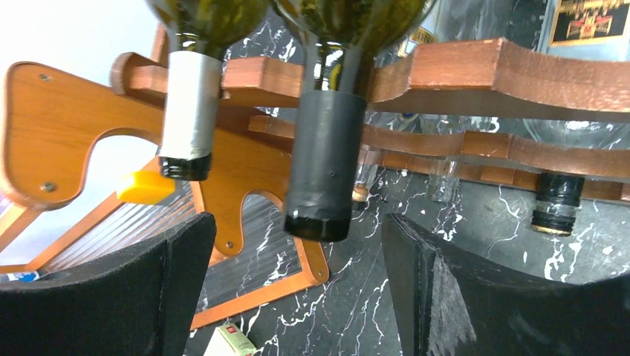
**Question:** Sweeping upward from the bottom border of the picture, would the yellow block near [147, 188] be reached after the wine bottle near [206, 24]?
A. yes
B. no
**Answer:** B.

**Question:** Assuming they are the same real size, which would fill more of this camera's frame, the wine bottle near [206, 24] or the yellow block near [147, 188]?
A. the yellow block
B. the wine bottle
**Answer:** B.

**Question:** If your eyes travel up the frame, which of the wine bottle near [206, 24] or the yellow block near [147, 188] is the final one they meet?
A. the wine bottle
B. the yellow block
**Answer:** A.

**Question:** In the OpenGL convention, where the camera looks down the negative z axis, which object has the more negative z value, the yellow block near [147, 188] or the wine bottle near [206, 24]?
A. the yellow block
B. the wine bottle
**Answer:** A.

